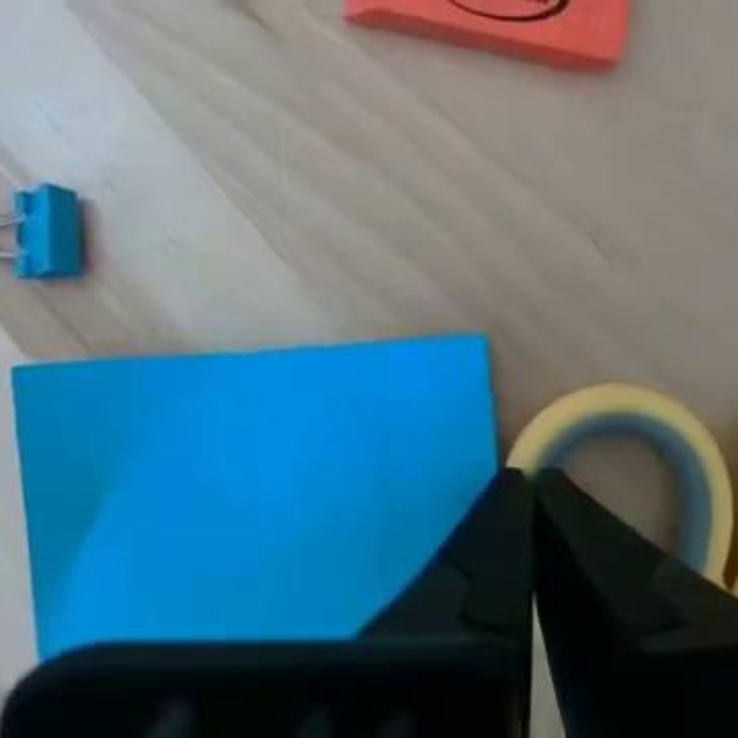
Q: What lateral offset do the fingertips have to make up to be aligned with the scissors at (722, 493)? [centimetres] Use a full sentence.
A: To be in line with the scissors at (722, 493), the fingertips should slide 2.9 cm right.
Q: Sighting down the gripper, is the blue binder clip at (27, 228) within 5 cm of that line? Reply YES or NO.
A: NO
Q: How far forward must the end effector still travel before its fingertips come level with the blue binder clip at (27, 228)? [centimetres] Use a full sentence.
A: In the pointing direction, the distance still to close between the jaws and the blue binder clip at (27, 228) is 1.3 cm.
